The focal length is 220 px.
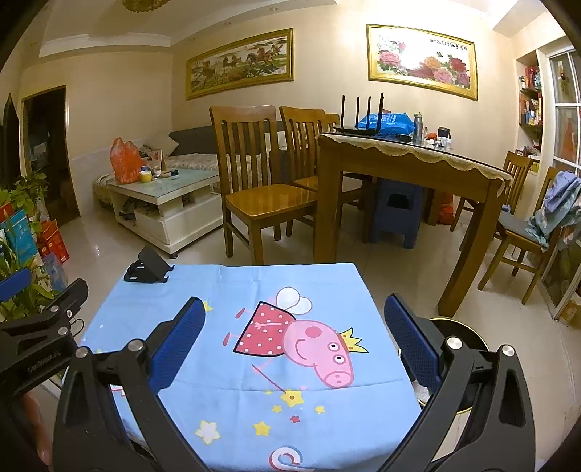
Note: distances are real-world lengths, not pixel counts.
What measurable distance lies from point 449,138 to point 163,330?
7.154 feet

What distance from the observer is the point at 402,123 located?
1196 mm

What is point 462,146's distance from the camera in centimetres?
169.4

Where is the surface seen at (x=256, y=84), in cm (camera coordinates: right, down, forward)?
(-47.4, -191.9, 237.2)

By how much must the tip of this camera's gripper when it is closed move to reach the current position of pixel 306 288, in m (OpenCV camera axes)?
(0.028, 0.088, 0.361)

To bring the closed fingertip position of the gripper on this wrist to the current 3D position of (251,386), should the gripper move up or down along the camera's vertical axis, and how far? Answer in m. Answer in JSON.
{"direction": "down", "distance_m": 0.198}

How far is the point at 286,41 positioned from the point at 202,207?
88.22 inches

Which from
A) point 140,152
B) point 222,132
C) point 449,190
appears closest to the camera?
point 449,190

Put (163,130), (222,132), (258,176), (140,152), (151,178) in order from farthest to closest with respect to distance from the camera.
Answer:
(163,130) > (140,152) > (151,178) > (258,176) > (222,132)

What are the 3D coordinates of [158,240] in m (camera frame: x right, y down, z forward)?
(-0.986, 0.049, 1.416)

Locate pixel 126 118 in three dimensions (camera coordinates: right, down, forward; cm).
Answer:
(-260.5, -179.9, 239.1)

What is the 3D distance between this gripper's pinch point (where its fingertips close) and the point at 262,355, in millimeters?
270

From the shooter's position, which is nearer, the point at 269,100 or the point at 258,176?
the point at 258,176

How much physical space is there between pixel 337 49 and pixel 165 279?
2.642 metres

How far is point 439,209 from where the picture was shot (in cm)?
185.2

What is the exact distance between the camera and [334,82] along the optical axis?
201.5cm

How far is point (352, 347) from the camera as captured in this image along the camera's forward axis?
1.148ft

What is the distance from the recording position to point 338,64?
1883 mm

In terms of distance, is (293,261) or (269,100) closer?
(293,261)

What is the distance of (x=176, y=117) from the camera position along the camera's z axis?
312.9 centimetres

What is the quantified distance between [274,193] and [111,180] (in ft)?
6.813

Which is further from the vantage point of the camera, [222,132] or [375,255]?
[375,255]

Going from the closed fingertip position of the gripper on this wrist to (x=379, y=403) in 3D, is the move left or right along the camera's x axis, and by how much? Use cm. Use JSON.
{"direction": "right", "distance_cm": 12.7}

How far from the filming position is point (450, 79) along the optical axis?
4.671ft

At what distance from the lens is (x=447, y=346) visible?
6.1cm

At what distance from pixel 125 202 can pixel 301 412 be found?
7.763 feet

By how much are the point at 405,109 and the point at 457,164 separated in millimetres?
1651
